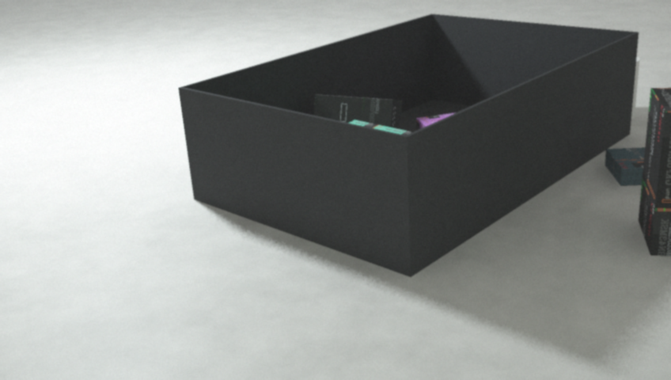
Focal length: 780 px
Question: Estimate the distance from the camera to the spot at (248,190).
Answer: 105.8 cm

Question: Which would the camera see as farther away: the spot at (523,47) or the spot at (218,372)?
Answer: the spot at (523,47)

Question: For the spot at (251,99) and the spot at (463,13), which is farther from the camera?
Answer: the spot at (463,13)

